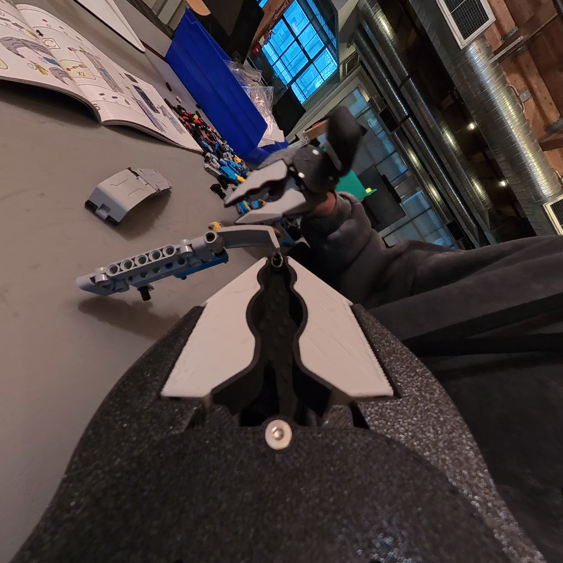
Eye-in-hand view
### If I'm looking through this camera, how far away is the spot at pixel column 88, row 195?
Maybe 18.4 cm.

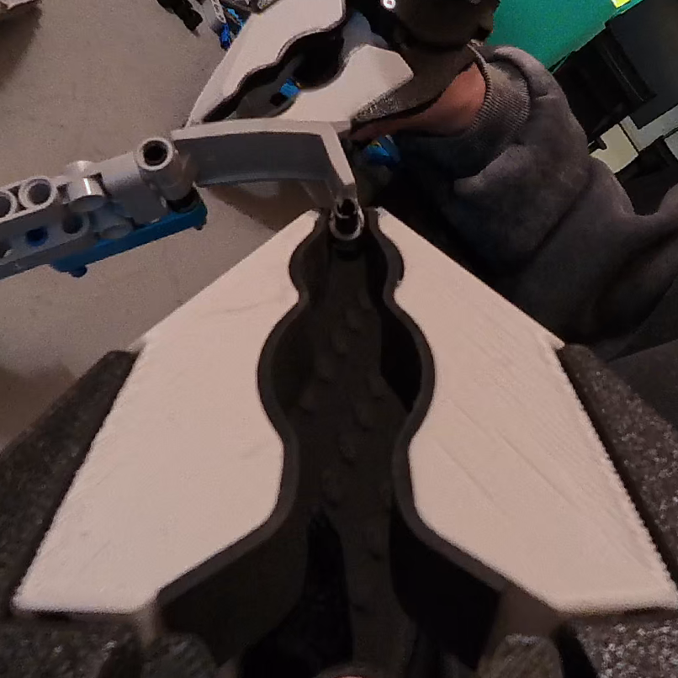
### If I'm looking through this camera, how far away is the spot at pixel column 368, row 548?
Maybe 22.7 cm.

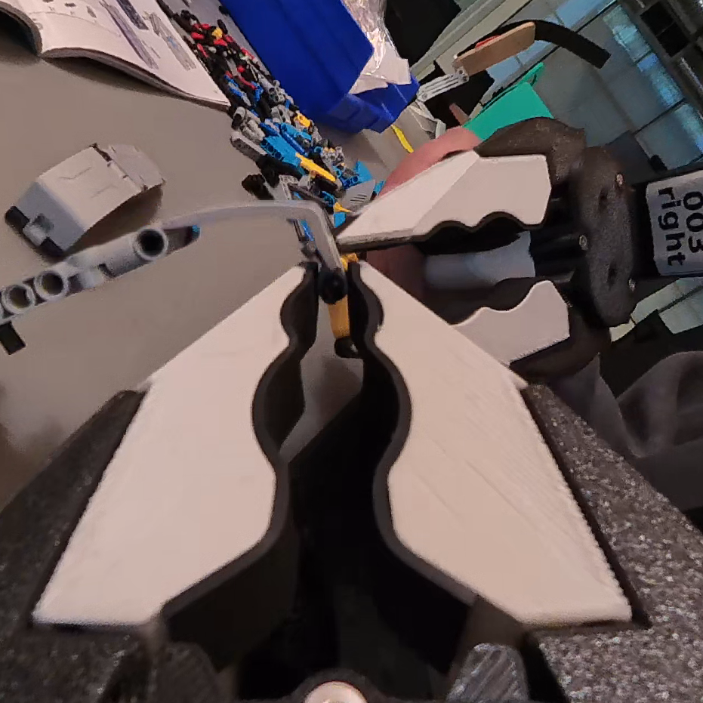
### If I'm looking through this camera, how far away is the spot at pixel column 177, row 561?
Maybe 7.0 cm.

